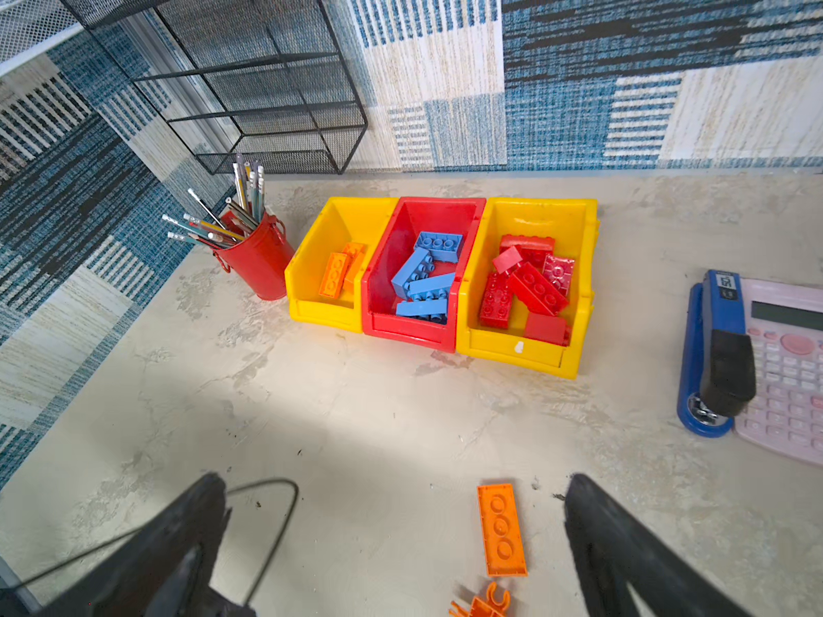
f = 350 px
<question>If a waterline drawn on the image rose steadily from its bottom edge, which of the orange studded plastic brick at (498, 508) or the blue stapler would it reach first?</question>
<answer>The orange studded plastic brick</answer>
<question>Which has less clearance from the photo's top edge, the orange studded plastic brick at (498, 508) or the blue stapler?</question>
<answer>The blue stapler</answer>
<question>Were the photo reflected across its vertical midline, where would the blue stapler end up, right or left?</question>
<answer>Left</answer>
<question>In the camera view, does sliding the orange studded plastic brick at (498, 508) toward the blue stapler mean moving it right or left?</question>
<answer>Right</answer>
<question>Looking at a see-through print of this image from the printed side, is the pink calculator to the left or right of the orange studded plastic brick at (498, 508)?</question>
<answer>Right</answer>
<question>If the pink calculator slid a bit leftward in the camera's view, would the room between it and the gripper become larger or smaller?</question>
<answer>Smaller</answer>
